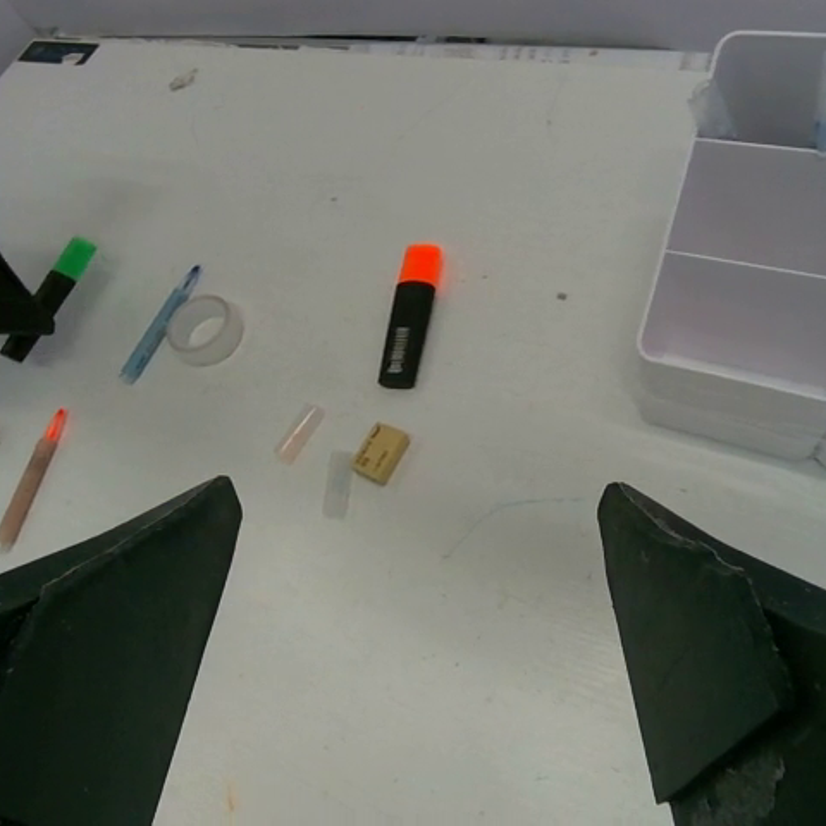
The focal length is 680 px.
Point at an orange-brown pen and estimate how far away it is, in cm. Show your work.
Location: (16, 515)
Edges: (0, 548), (64, 410)
Apparent size = sqrt((64 - 0)**2 + (548 - 410)**2) = 152 px
True size ~ 10.3 cm
Depth = focal length * true size / apparent size = 680 * 10.3 / 152 = 46.1 cm
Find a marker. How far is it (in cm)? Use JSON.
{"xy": [413, 302], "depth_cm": 44.3}
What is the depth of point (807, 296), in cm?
30.7
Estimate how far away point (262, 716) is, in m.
0.36
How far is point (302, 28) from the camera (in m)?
0.66
